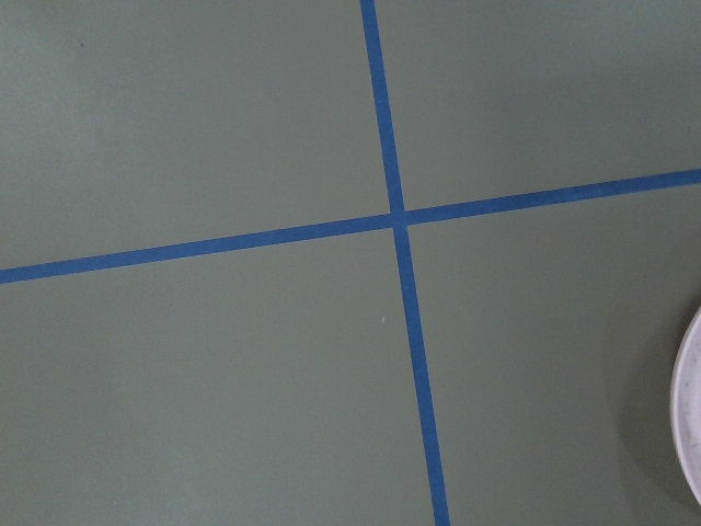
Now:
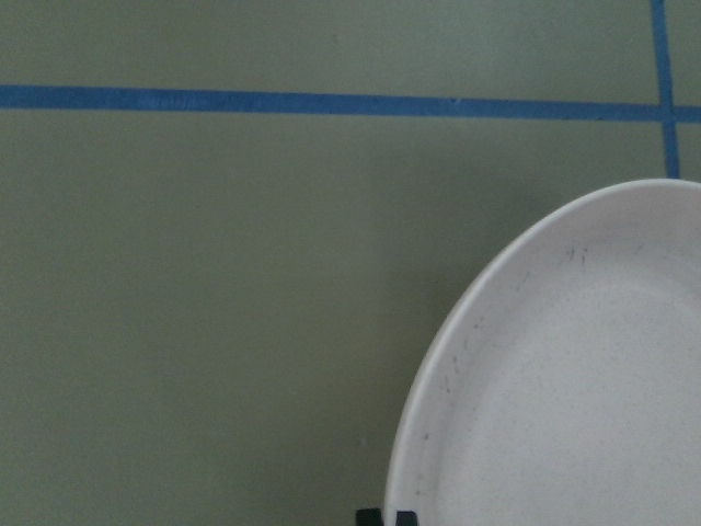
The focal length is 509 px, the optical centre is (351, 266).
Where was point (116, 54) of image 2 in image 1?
[548, 166]
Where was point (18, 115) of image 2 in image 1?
[496, 215]
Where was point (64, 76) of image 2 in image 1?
[519, 186]
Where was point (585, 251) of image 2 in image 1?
out of view
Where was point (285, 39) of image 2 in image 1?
[655, 136]
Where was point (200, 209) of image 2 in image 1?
[612, 260]
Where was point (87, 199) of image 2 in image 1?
[542, 262]
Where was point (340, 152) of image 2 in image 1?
out of view
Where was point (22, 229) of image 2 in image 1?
[507, 284]
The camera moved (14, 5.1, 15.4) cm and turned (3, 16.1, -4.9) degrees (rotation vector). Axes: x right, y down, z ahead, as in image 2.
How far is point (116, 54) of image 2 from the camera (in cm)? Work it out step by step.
In image 1: (548, 166)
Lens distortion: small
Without the rotation = (548, 166) rotated by (-3, -16.1, 4.9) degrees = (401, 209)
Disparity in x = 401 - 116 = 285 px
Pixels from centre = 401 - 351 = 50 px
Depth = (focal length * move right - pixels from centre * move ahead) / disparity = (509 * 14 - 50 * 15.4) / 285 = (7126 - 770) / 285 = 6356 / 285 = 22.3 cm
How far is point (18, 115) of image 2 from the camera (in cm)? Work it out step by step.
In image 1: (496, 215)
Lens distortion: small
Without the rotation = (496, 215) rotated by (-3, -16.1, 4.9) degrees = (352, 249)
Disparity in x = 352 - 18 = 334 px
Pixels from centre = 352 - 351 = 1 px
Depth = (focal length * move right - pixels from centre * move ahead) / disparity = (509 * 14 - 1 * 15.4) / 334 = (7126 - 15.4) / 334 = 7110.6 / 334 = 21.3 cm
